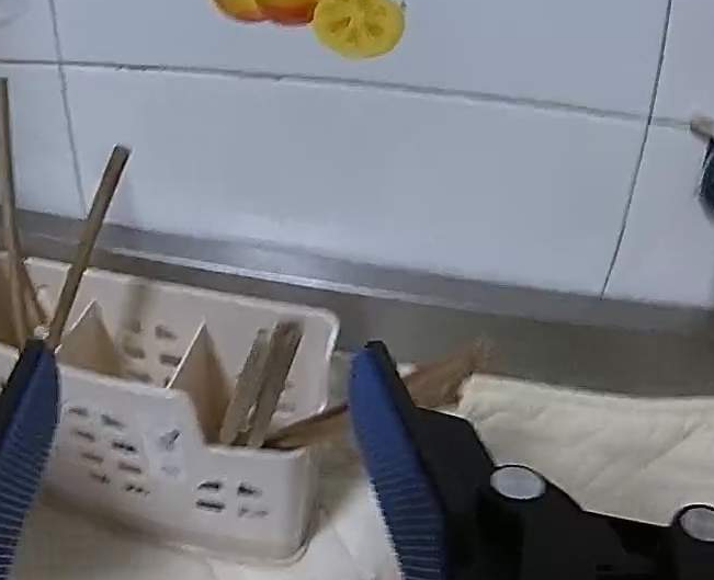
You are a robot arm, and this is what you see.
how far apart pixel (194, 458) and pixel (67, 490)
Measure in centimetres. About 10.9 cm
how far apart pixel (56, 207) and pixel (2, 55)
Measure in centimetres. About 11.1 cm
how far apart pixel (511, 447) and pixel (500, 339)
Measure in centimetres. About 7.3 cm
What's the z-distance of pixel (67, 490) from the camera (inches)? About 13.8 in
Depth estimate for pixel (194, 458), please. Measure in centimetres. About 29.8 cm
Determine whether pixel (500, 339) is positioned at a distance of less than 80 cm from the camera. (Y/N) Y
